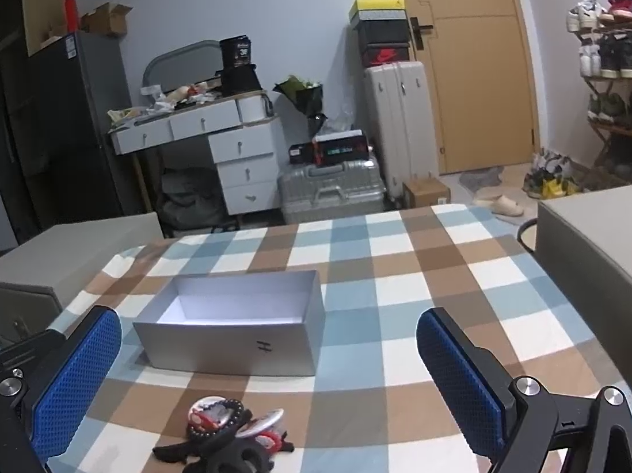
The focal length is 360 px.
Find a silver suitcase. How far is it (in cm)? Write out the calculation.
Pixel: (346, 189)
Edge pixels: (281, 196), (383, 183)
Apparent span = √((383 − 281)² + (196 − 183)²) = 103 px
Real span ≈ 47.1 cm
Depth = focal length × real span ÷ apparent span = 360 × 47.1 ÷ 103 = 164.6 cm
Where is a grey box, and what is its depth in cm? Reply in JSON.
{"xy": [269, 311], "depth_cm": 40.0}
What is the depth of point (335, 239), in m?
0.587
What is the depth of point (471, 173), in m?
2.059
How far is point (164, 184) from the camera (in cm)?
217.2
